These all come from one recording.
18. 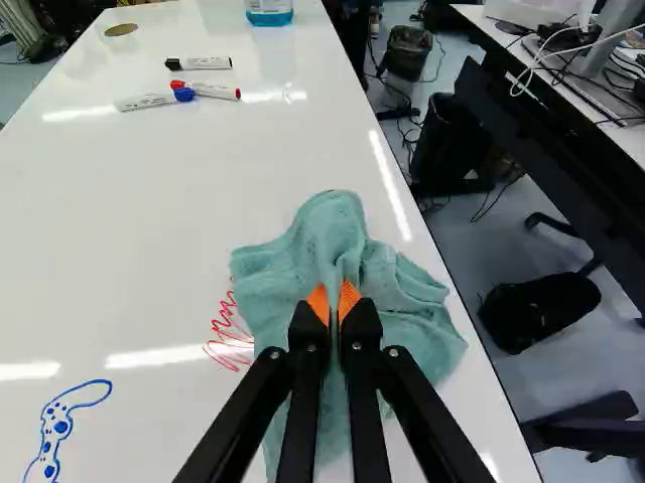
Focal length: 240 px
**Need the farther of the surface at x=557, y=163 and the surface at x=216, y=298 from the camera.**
The surface at x=557, y=163.

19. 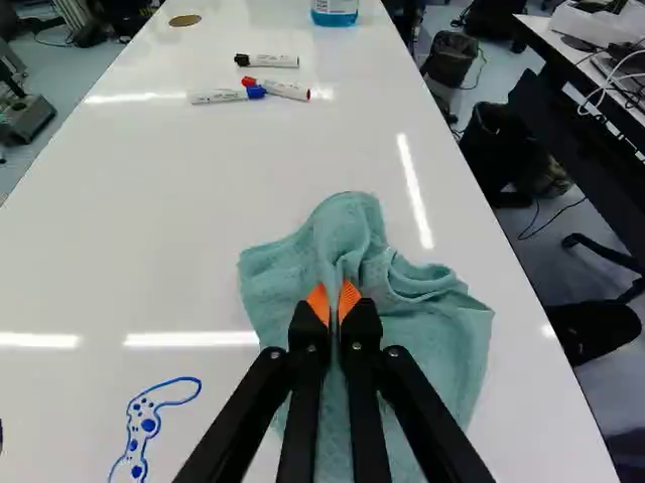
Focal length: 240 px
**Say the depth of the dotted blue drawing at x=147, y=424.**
About 6.8 inches.

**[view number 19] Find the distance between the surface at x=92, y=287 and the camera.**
About 8.7 inches.

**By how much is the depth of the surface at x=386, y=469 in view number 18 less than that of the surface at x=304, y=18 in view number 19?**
19.4 inches.

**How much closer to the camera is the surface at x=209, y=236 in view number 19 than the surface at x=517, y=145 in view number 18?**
13.1 inches.

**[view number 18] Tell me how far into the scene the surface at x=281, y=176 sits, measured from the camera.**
About 12.1 inches.

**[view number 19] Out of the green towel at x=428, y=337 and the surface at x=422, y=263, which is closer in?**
The green towel at x=428, y=337.

